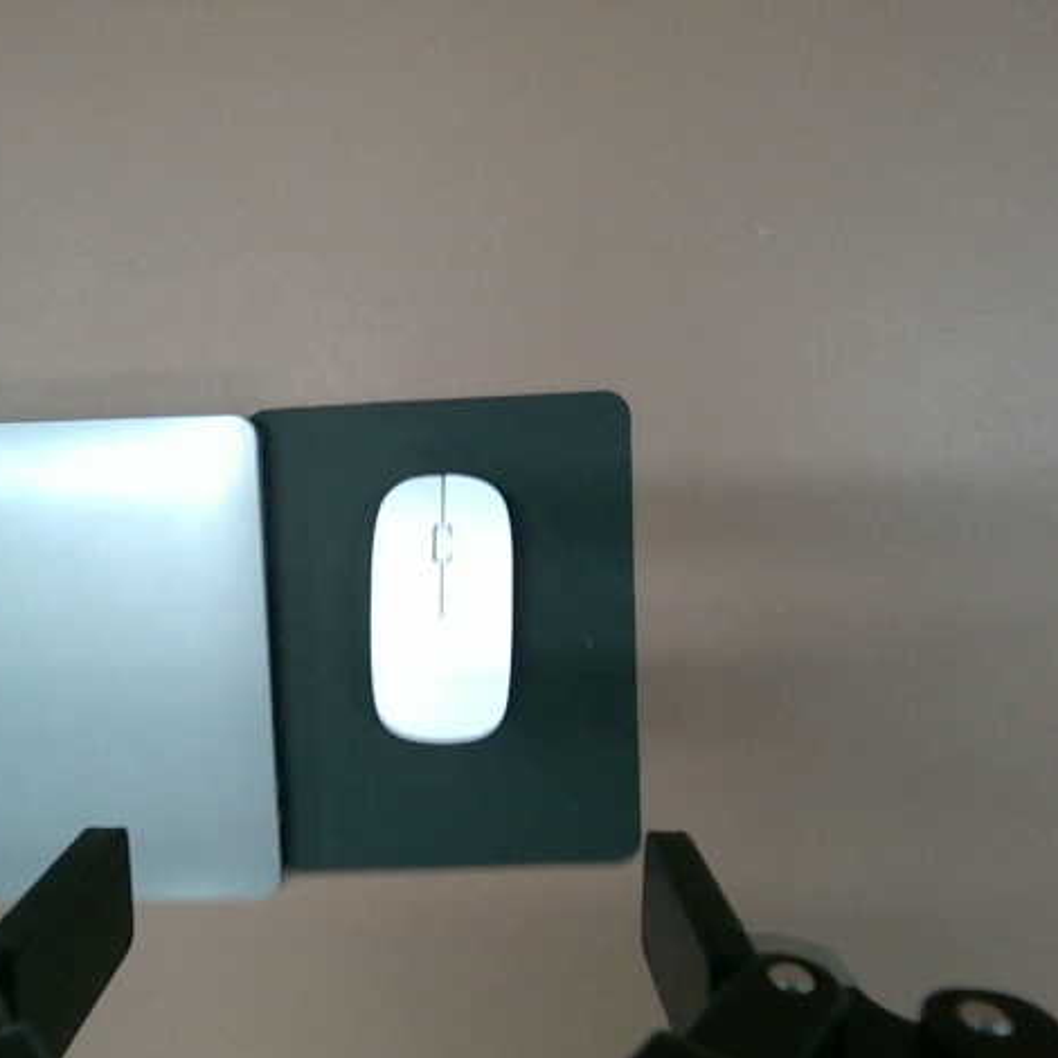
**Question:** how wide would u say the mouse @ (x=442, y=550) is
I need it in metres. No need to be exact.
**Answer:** ~0.06 m.

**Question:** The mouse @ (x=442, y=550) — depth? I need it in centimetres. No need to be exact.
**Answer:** ~36 cm.

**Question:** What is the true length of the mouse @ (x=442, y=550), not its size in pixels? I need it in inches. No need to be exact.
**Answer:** ~5 in.

